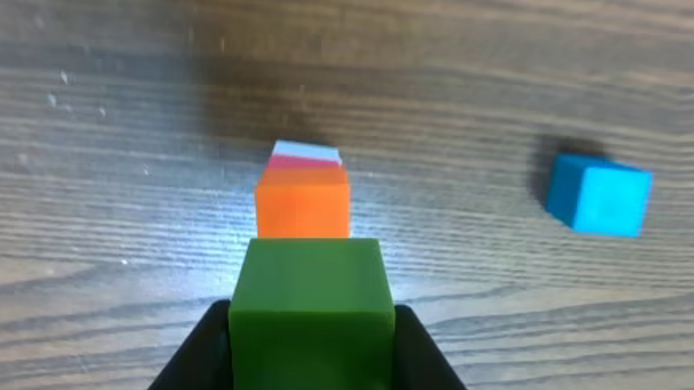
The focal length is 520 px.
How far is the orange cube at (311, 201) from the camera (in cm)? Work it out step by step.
Real size ≈ 2.5 cm
Edges: (256, 201), (349, 201)
Size in pixels = 349 - 256 = 93 px
Depth = focal length · real size / size in pixels = 520 · 2.5 / 93 = 14.0 cm
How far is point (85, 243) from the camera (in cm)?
22.3
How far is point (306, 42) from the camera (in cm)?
20.8
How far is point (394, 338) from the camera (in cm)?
8.0
